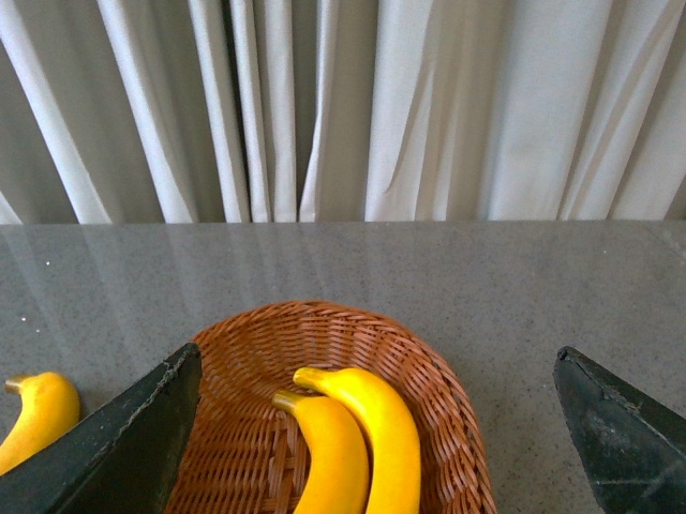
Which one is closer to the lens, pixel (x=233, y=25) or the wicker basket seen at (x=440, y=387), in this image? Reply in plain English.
Pretty sure it's the wicker basket seen at (x=440, y=387).
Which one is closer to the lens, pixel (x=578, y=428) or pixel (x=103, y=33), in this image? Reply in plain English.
Pretty sure it's pixel (x=578, y=428).
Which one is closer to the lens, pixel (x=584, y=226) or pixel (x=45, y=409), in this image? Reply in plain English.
Pretty sure it's pixel (x=45, y=409).
